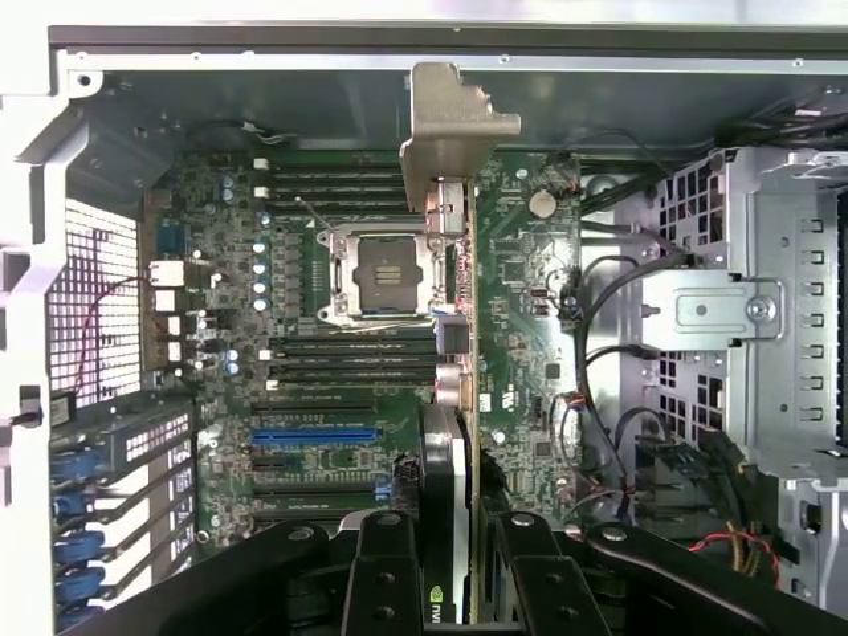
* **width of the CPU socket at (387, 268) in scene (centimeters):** 8.3
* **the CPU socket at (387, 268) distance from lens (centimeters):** 38.0
